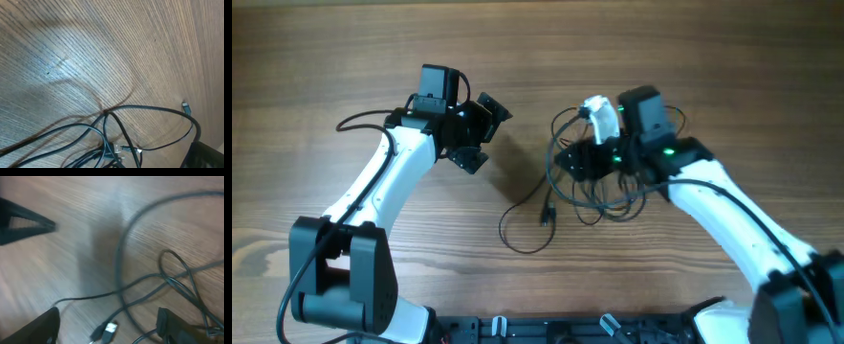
<question>Is the knot at [105, 151] less than 34 centimeters from the gripper's fingertips? (Y/N)</question>
<answer>Y</answer>
